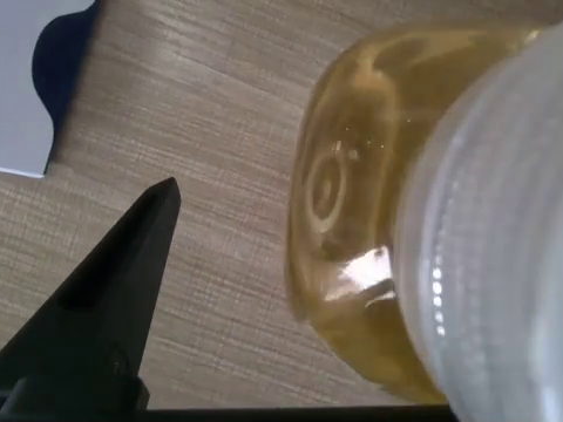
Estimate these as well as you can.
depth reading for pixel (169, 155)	17.3 cm
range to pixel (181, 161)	17.3 cm
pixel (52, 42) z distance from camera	16.1 cm
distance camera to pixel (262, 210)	17.2 cm
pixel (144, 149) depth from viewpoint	17.3 cm
